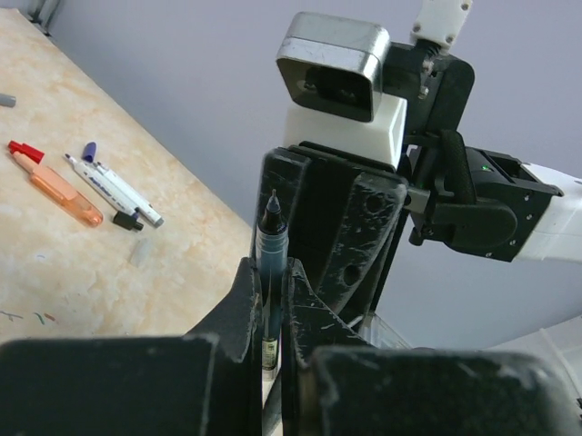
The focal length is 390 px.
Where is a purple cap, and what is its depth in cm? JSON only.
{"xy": [89, 152], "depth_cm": 49.1}
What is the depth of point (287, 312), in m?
0.093
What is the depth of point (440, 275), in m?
0.698
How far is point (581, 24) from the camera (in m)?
0.511
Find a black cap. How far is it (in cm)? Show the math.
Position in the image: (124, 220)
Edges: (114, 215), (141, 228)
Span in the image = sqrt((141 - 114)^2 + (228 - 215)^2) = 30 px
Real span ≈ 3.4 cm
Depth = focal length * real span / span in the image = 390 * 3.4 / 30 = 44.2 cm
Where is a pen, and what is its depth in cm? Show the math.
Position in the image: (46, 179)
Edges: (13, 152), (99, 223)
Span in the image = sqrt((99 - 13)^2 + (223 - 152)^2) = 112 px
Real span ≈ 11.5 cm
Depth = focal length * real span / span in the image = 390 * 11.5 / 112 = 40.0 cm
